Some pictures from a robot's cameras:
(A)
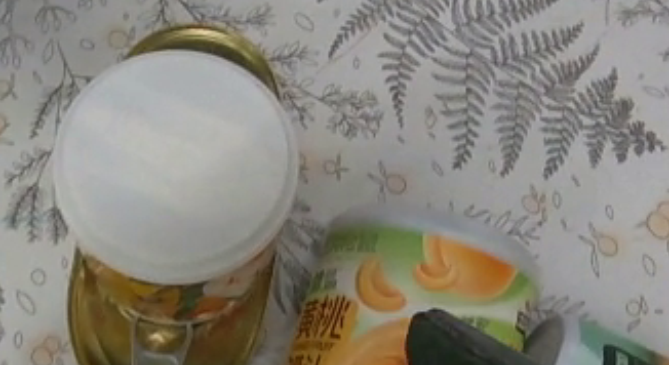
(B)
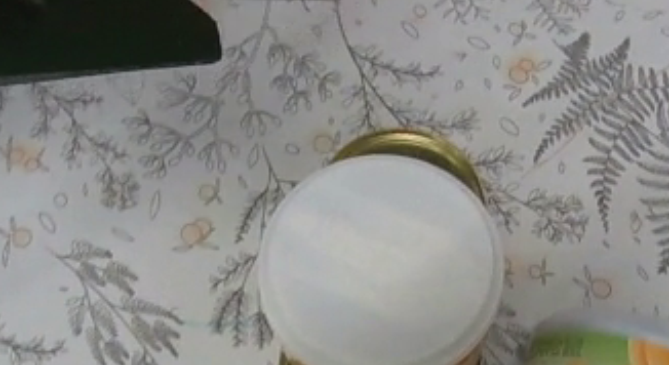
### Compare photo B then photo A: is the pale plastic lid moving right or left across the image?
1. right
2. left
2.

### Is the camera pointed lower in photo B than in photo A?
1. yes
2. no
2.

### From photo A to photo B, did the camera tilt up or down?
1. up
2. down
1.

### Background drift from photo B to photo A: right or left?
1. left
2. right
1.

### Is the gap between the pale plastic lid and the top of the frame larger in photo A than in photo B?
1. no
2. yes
1.

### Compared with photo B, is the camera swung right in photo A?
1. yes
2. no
1.

